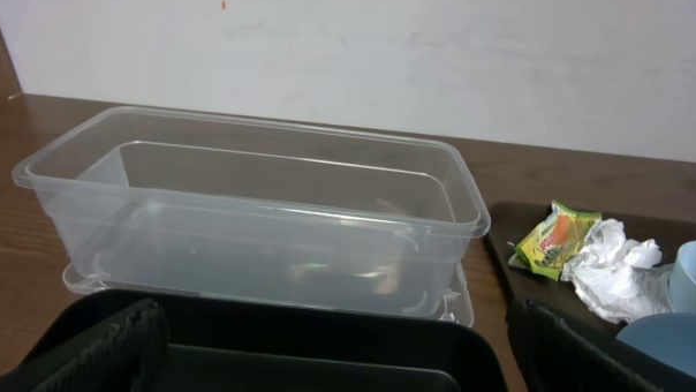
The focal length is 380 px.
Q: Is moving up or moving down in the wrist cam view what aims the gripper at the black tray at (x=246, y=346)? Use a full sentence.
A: In image space, the end effector points at the black tray at (x=246, y=346) after moving down.
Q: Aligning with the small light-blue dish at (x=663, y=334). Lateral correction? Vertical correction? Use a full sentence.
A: Centering the claw on the small light-blue dish at (x=663, y=334) means moving it 224mm to the right and 130mm down.
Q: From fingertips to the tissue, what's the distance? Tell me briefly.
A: The separation between the fingertips and the tissue measures 340mm.
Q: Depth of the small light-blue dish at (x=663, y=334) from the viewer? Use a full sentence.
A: Looking through the camera, the small light-blue dish at (x=663, y=334) is about 252mm away.
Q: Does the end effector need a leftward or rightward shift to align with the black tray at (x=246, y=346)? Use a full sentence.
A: To bring the tool in line with the black tray at (x=246, y=346), nudge it left.
